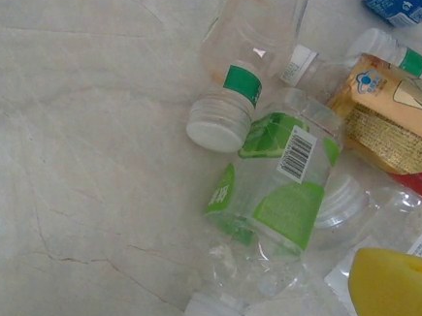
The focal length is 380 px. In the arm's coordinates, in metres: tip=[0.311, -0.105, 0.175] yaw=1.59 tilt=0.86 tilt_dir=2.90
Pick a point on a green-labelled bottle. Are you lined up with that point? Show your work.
Green-labelled bottle: at (278, 193)
Spot straight below the gripper: (82, 272)
Error right in the picture ≈ 0.101 m
Error up in the picture ≈ 0.042 m
Picture right, in the arm's axes = (cos(yaw), sin(yaw)) = (cos(1.59), sin(1.59)) = (-0.019, 1.000)
Picture up, in the arm's axes = (-sin(yaw), cos(yaw)) = (-1.000, -0.019)
Move = error right · picture right + error up · picture up = 0.101 · (-0.019, 1.000) + 0.042 · (-1.000, -0.019) = (-0.044, 0.100) m
Goal = tip + move = (0.311, -0.105) + (-0.044, 0.100) = (0.267, -0.005) m
Length of the move = √((-0.044)² + 0.100²) = 0.109 m
Lined up (within 0.02 m)? 0.109 ≥ 0.02, so no
